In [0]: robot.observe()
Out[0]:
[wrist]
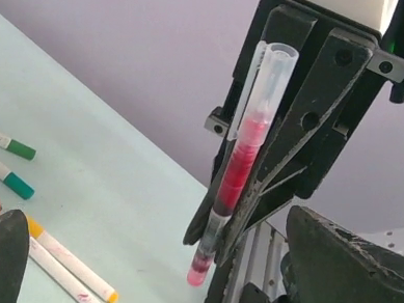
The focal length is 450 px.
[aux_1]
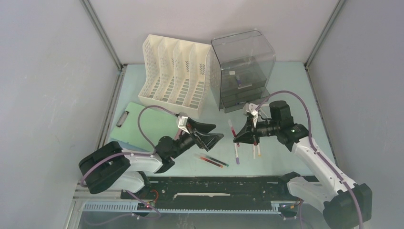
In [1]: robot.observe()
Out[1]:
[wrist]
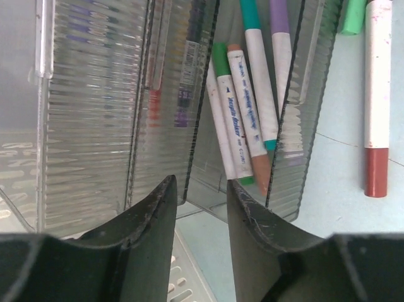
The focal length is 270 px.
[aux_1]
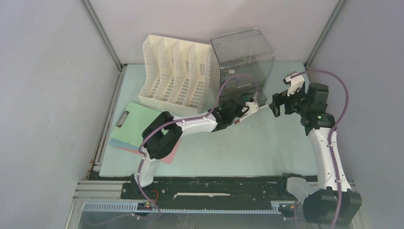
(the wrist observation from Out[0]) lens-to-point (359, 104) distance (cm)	24.6
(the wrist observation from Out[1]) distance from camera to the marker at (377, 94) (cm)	16.1
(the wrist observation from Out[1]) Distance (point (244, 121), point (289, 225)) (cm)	14.1
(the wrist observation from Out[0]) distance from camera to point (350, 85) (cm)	21.5
